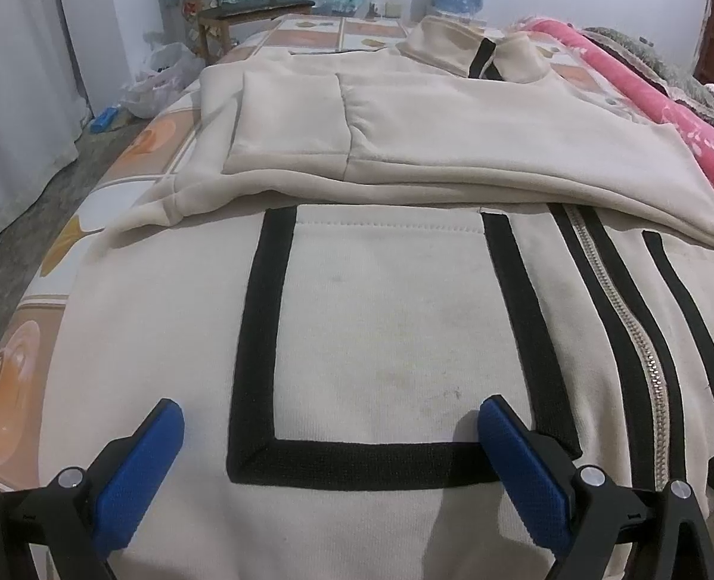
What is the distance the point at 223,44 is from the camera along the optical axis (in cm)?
107.1

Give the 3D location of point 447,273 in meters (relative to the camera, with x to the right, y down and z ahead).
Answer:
(0.038, -0.007, 0.151)

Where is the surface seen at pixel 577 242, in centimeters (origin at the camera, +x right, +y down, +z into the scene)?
(12.0, -2.6, 17.3)

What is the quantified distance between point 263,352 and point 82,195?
124.2 centimetres

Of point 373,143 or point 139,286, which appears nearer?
point 139,286

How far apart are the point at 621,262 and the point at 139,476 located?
23.2 centimetres

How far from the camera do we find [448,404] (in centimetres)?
11.6

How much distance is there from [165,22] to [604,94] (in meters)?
1.994

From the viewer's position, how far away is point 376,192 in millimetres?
174

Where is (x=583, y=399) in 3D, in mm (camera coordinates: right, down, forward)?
(84, 39, 111)

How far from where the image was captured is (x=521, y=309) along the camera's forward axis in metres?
0.141

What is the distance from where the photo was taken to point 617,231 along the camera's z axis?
0.601ft

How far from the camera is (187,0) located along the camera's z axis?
47.06 inches

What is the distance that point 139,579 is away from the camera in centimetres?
7.3

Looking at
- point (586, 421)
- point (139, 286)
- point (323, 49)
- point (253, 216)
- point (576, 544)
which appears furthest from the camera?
point (323, 49)

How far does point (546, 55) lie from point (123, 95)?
159.0 cm

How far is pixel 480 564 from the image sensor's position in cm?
8.3

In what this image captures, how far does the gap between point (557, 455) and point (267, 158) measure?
0.172 metres

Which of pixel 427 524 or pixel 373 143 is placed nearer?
pixel 427 524

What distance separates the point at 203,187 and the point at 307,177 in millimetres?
50

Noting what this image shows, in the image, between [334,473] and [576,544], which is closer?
[576,544]

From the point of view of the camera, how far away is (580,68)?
43.5 cm

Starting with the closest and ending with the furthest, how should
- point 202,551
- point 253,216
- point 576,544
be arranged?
point 576,544 < point 202,551 < point 253,216
